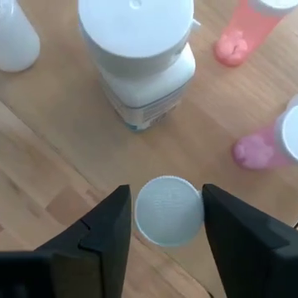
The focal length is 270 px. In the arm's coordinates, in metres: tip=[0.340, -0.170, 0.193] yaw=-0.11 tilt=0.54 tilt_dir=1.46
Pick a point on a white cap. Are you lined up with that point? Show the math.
White cap: at (165, 210)
Spot straight below the gripper: (171, 195)
Offset right in the image ~ -0.003 m
Offset up in the image ~ -0.006 m
Image right, in the arm's axes = (cos(yaw), sin(yaw)) = (cos(-0.11), sin(-0.11)) = (0.994, -0.110)
Image up, in the arm's axes = (-sin(yaw), cos(yaw)) = (0.110, 0.994)
Move = offset right * image right + offset up * image up = -0.003 * (0.994, -0.110) + (-0.006) * (0.110, 0.994) = (-0.004, -0.006) m
Target = tip + move = (0.340, -0.170) + (-0.004, -0.006) = (0.336, -0.176) m
Length of the move = sqrt((-0.004)**2 + (-0.006)**2) = 0.007 m
Lined up (within 0.02 m)? 0.007 < 0.02, so yes
